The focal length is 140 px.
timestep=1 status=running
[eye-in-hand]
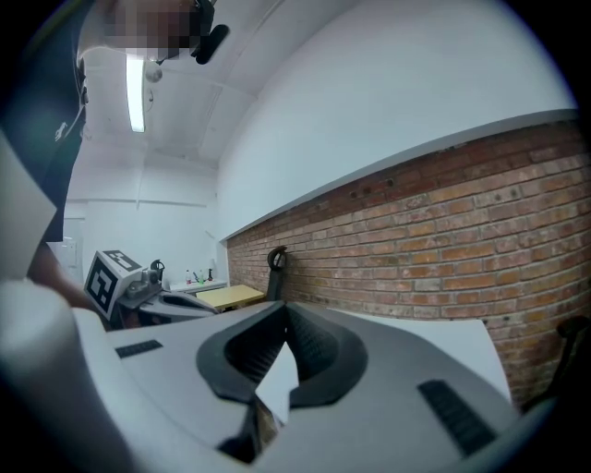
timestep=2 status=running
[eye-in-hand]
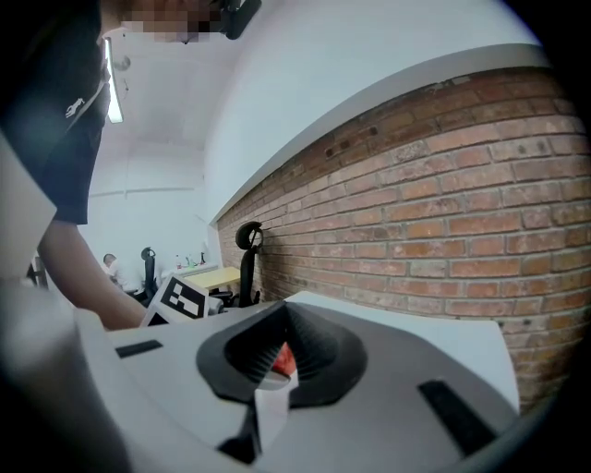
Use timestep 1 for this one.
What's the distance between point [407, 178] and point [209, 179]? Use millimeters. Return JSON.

{"answer_mm": 2675}

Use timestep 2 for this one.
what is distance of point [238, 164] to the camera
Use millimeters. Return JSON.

{"answer_mm": 830}

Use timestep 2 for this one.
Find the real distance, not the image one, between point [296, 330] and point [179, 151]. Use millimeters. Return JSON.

{"answer_mm": 2905}

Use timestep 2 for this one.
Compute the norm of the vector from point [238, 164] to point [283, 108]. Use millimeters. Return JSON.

{"answer_mm": 494}

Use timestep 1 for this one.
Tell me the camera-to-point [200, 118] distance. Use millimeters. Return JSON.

{"answer_mm": 1376}

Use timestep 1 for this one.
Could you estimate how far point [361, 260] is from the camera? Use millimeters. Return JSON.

{"answer_mm": 631}

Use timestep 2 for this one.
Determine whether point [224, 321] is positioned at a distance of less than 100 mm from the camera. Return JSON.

{"answer": true}

